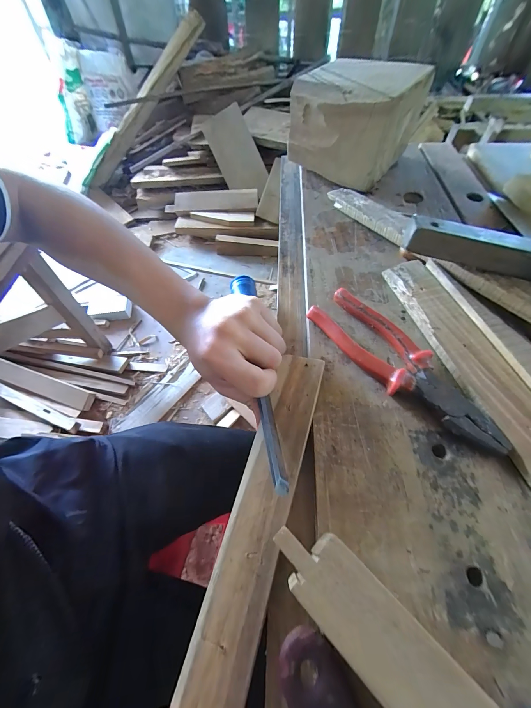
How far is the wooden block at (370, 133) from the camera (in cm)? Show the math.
Edges: (290, 95), (428, 95)
Physical span across the view ≈ 20.1 cm
Span in pixels = 428 - 290 = 138 px
Focal length ≈ 280 px
Depth = focal length · physical span / span in pixels = 280 · 20.1 / 138 = 40.8 cm
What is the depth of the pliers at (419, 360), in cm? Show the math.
Edges: (334, 292), (509, 454)
Physical span across the view ≈ 20.1 cm
Span in pixels = √((509 - 334)² + (454 - 292)²) = 238 px
Depth = focal length · physical span / span in pixels = 280 · 20.1 / 238 = 23.6 cm
